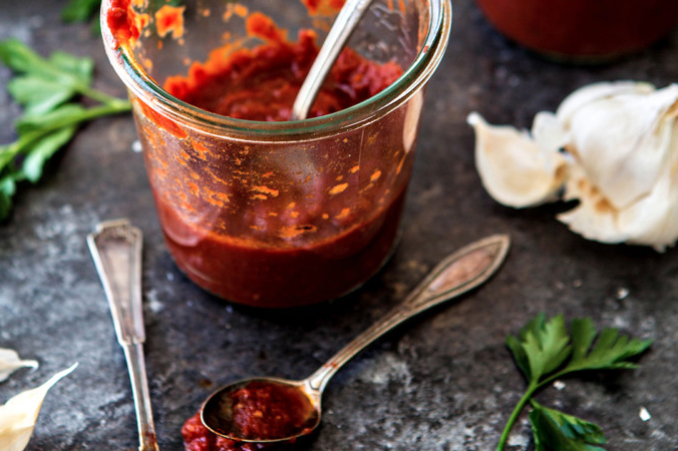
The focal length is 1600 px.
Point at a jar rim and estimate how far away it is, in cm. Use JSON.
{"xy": [305, 125], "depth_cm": 37.4}
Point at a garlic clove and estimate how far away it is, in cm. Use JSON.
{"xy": [515, 164], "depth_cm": 45.3}
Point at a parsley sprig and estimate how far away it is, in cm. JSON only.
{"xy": [561, 362], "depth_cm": 41.5}
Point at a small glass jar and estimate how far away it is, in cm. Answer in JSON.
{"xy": [272, 167], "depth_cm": 38.6}
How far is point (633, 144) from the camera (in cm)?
43.1
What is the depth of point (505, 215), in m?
0.455
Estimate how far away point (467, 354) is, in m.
0.421
